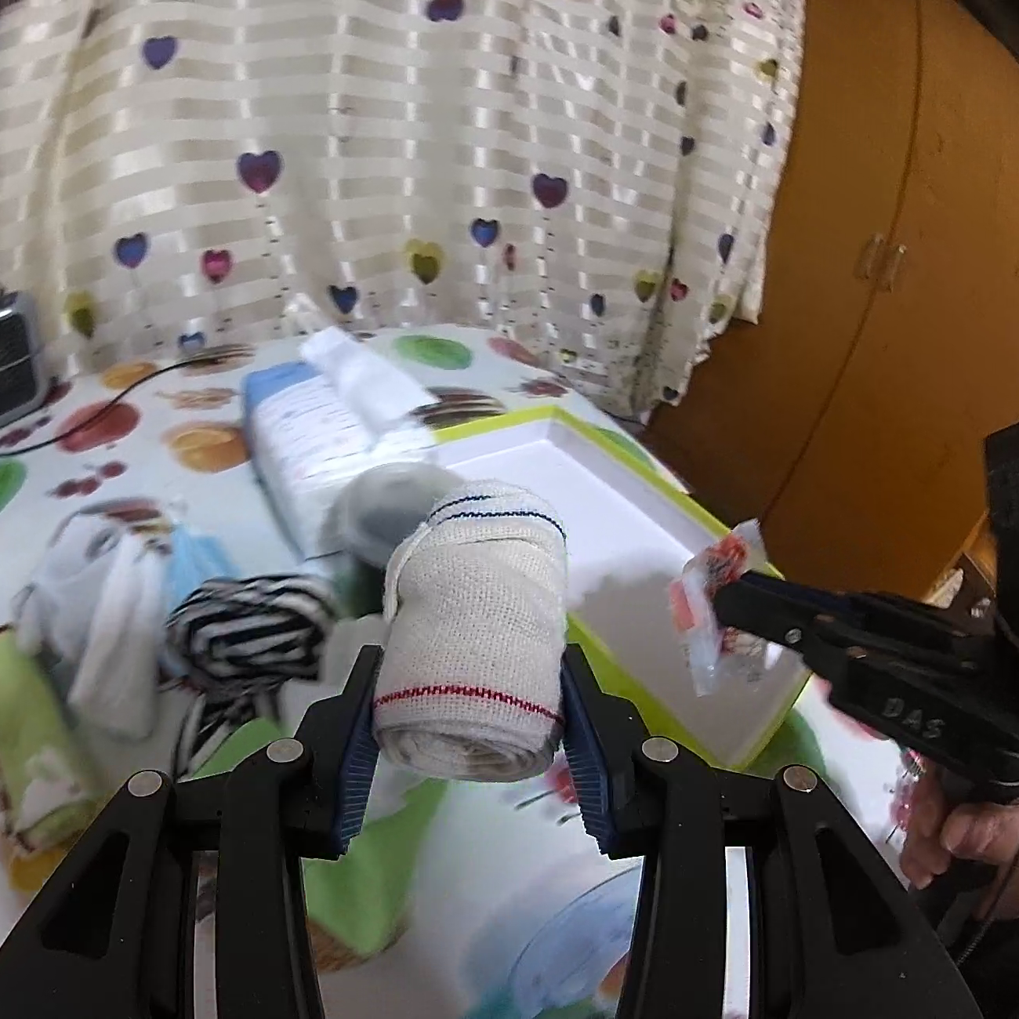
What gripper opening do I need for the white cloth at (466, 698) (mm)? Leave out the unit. 38
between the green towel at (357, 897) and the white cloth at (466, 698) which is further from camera green towel
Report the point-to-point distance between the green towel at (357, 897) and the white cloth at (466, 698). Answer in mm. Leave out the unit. 115
